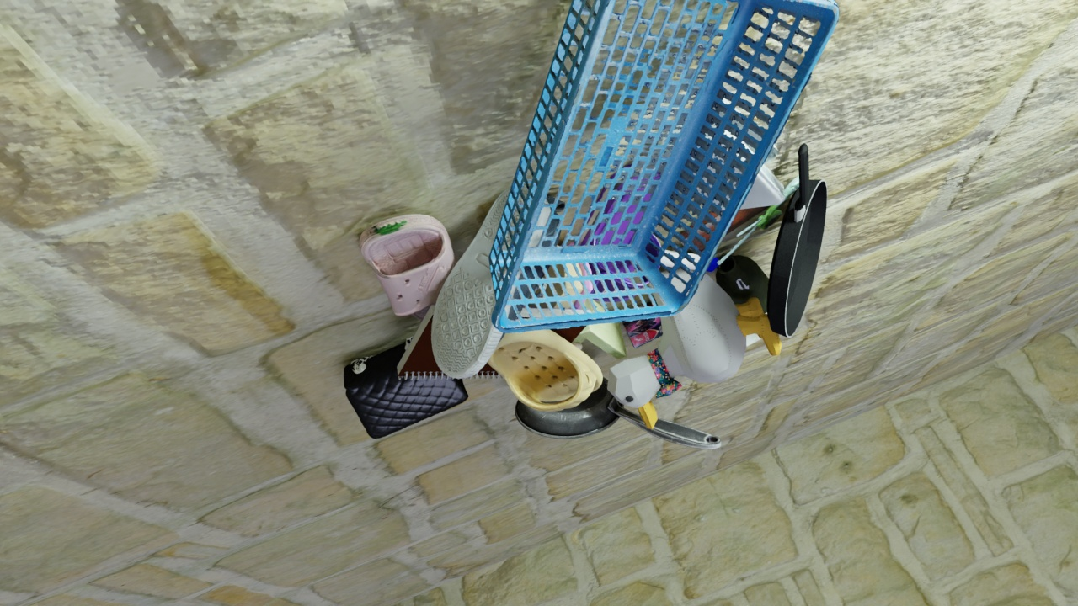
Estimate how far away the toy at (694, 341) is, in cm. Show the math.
Opposite edges: (610, 393), (761, 304)
Actual span: about 27.0 cm
Span in pixels = sqrt((761 - 610)^2 + (393 - 304)^2) = 175 px
Focal length: about 770 px
Depth = focal length * actual span / span in pixels = 770 * 27.0 / 175 = 118.8 cm
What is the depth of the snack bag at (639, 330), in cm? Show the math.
Opposite edges: (624, 328), (661, 323)
Actual span: about 6.5 cm
Span in pixels = sqrt((661 - 624)^2 + (328 - 323)^2) = 37 px
Depth = focal length * actual span / span in pixels = 770 * 6.5 / 37 = 135.3 cm
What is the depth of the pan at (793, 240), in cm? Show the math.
Opposite edges: (808, 150), (770, 325)
Actual span: about 24.1 cm
Span in pixels = sqrt((808 - 770)^2 + (325 - 150)^2) = 179 px
Depth = focal length * actual span / span in pixels = 770 * 24.1 / 179 = 103.7 cm
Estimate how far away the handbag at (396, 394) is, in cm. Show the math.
Opposite edges: (361, 422), (461, 379)
Actual span: about 15.5 cm
Span in pixels = sqrt((461 - 361)^2 + (422 - 379)^2) = 109 px
Depth = focal length * actual span / span in pixels = 770 * 15.5 / 109 = 109.5 cm
